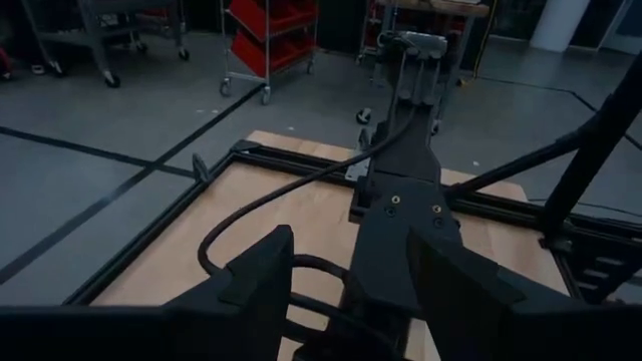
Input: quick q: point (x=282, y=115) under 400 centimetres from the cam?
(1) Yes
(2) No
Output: 1
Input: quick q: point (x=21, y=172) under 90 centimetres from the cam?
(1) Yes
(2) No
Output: 2
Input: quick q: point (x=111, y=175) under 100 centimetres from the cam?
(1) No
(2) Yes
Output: 1
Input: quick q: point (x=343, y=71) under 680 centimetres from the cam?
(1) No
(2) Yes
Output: 2
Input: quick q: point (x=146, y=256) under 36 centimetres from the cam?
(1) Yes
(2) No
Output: 2
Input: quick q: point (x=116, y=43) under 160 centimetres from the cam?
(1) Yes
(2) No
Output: 2
